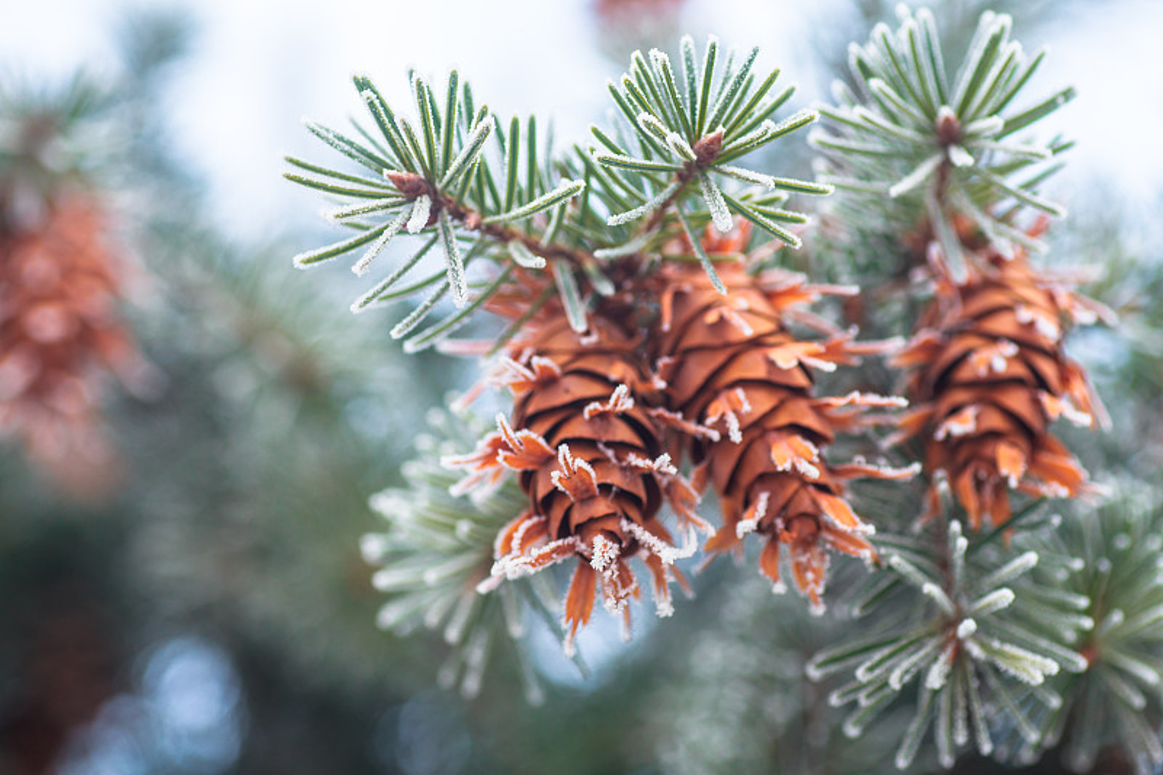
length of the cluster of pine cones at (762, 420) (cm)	10.3
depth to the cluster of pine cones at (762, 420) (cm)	20.0
